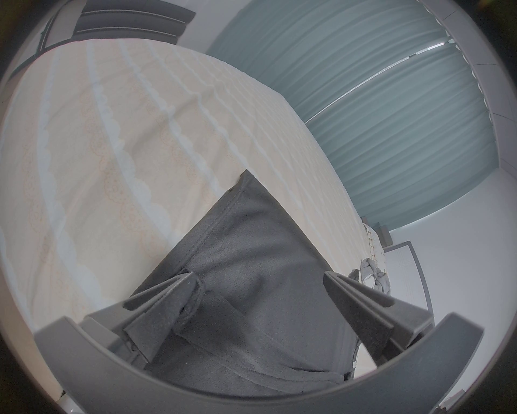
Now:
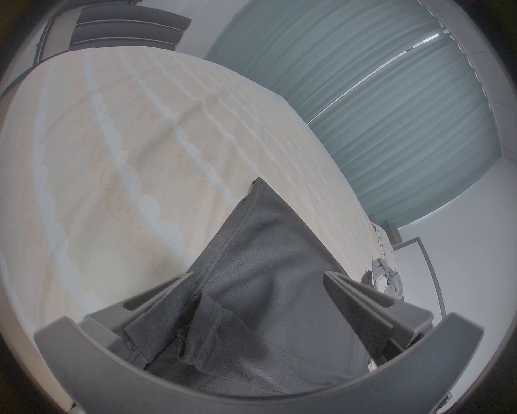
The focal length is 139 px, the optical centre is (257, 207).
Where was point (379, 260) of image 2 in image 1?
[367, 260]
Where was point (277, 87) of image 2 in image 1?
[277, 85]
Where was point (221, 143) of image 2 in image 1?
[213, 136]
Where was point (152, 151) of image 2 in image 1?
[147, 141]
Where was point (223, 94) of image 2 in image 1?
[219, 89]
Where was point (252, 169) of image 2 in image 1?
[241, 162]
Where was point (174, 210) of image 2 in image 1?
[164, 195]
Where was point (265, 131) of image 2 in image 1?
[258, 127]
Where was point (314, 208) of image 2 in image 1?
[302, 204]
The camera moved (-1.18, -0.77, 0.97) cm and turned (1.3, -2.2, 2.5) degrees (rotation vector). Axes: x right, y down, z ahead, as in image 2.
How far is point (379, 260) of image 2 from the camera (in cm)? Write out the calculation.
Same point in image 1: (367, 260)
Lens distortion: too large to triangulate
Depth by eye: about 51.6 cm
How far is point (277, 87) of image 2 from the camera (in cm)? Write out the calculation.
Same point in image 1: (277, 85)
Lens distortion: too large to triangulate
Depth by eye: about 121.4 cm
